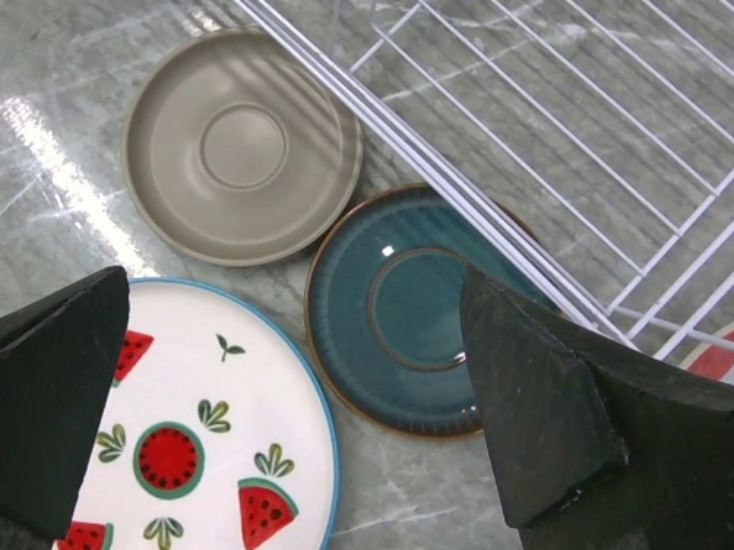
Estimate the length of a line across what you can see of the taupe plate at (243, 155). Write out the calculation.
Actual size ≈ 14.1 cm
Edges: (151, 76), (319, 234)
Size in pixels = √((319 - 151)² + (234 - 76)²) = 231 px
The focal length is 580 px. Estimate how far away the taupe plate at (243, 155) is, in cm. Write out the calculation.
Distance = focal length × actual size / size in pixels = 580 × 14.1 / 231 = 35.4 cm
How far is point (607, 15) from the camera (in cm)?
34.9
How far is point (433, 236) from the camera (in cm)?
33.2
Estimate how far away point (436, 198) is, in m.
0.332
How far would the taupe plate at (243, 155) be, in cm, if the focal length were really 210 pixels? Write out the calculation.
Distance = focal length × actual size / size in pixels = 210 × 14.1 / 231 = 12.8 cm
